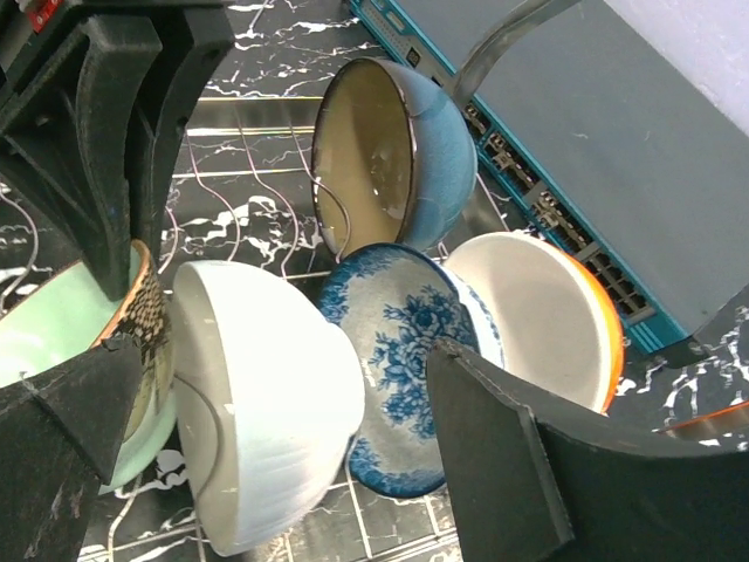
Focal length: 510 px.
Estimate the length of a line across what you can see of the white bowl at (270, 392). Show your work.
Physical size ≈ 10.3 cm
Opposite edges: (258, 269), (282, 532)
Apparent size = √((282 - 258)² + (532 - 269)²) = 264 px
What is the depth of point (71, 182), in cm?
19.8
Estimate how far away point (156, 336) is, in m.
0.18
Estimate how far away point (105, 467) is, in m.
0.12
